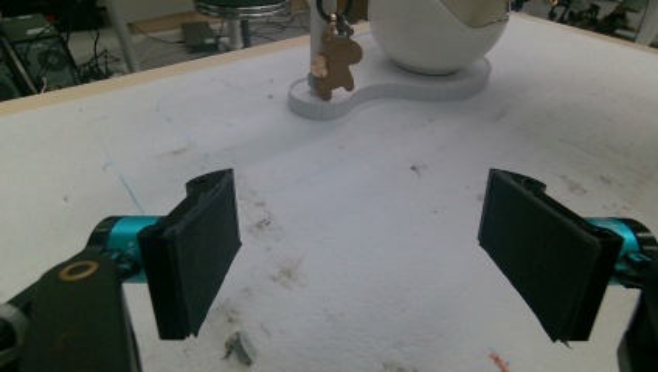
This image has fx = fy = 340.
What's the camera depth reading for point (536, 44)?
Roughly 49.8 cm.
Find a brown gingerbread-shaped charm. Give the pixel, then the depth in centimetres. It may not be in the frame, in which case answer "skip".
(334, 65), 27.0 cm
